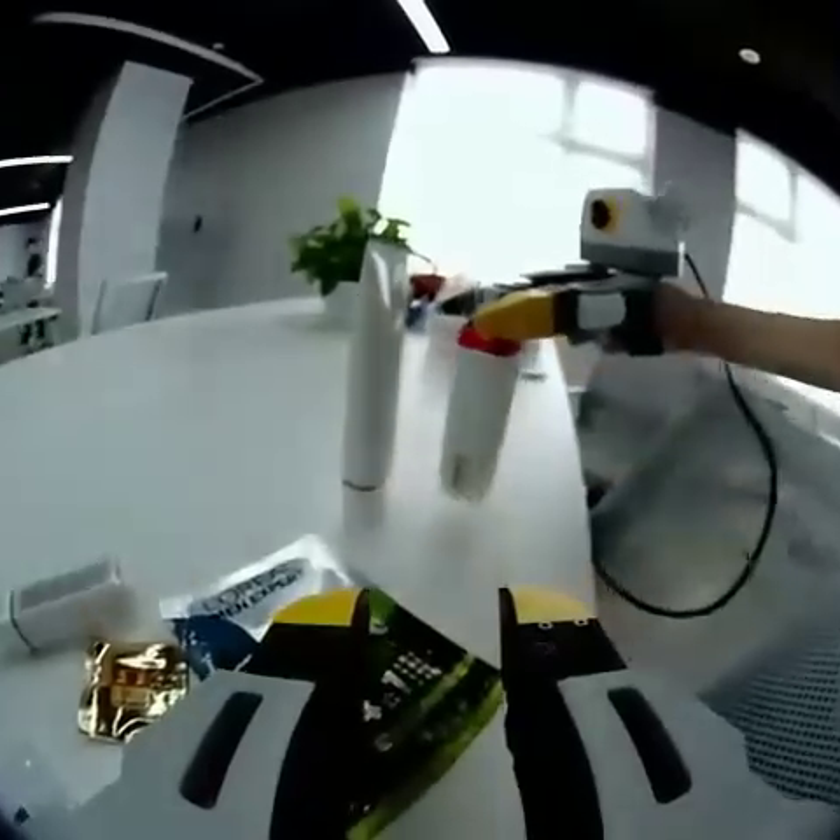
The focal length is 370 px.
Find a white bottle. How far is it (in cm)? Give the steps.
Pixel: (483, 385)
Endpoints: (448, 410), (507, 419)
Size in pixels = sqrt((507 - 448)^2 + (419 - 410)^2) = 60 px
Physical size ≈ 3.9 cm
Depth = focal length * physical size / size in pixels = 370 * 3.9 / 60 = 24.1 cm
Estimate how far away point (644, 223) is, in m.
0.187
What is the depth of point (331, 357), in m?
0.656
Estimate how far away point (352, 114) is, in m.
1.875
